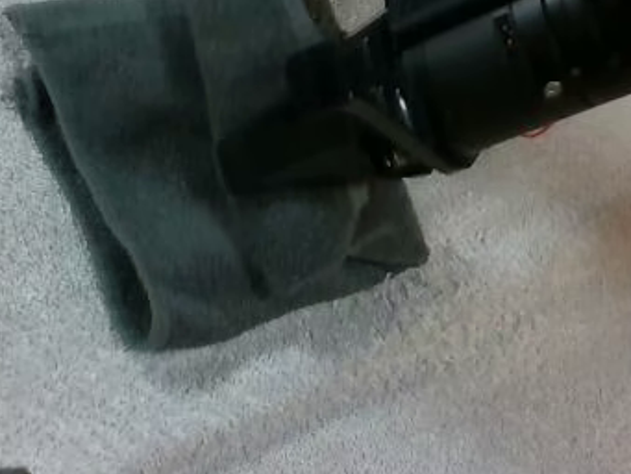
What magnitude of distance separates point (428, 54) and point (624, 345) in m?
0.26

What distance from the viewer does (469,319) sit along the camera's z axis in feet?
1.71

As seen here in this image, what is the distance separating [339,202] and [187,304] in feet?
0.24

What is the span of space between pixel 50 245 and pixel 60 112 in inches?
2.03

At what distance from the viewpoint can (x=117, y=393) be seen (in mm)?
424

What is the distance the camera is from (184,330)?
444mm

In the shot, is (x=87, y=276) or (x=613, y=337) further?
(x=613, y=337)

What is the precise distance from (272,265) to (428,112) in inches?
4.27

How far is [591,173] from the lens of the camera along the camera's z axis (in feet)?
1.96

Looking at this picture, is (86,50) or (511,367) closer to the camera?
(86,50)

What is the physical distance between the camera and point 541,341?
54.0cm

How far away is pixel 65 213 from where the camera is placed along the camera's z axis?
437 millimetres

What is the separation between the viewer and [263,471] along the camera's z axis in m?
0.45

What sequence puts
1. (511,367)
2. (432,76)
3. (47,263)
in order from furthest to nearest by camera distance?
(511,367)
(47,263)
(432,76)

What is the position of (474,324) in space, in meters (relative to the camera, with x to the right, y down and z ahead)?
(0.074, 0.041, 0.523)

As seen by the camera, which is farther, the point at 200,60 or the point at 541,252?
the point at 541,252

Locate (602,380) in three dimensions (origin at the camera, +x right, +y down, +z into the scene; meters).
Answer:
(0.141, 0.071, 0.553)

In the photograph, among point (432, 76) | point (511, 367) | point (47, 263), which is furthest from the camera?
point (511, 367)

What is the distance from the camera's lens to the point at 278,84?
0.42 meters

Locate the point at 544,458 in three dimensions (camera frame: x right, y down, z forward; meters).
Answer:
(0.106, 0.102, 0.519)

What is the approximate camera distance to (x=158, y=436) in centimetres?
42.7

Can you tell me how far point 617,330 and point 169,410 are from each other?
251 millimetres

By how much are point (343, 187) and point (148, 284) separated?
0.08 m
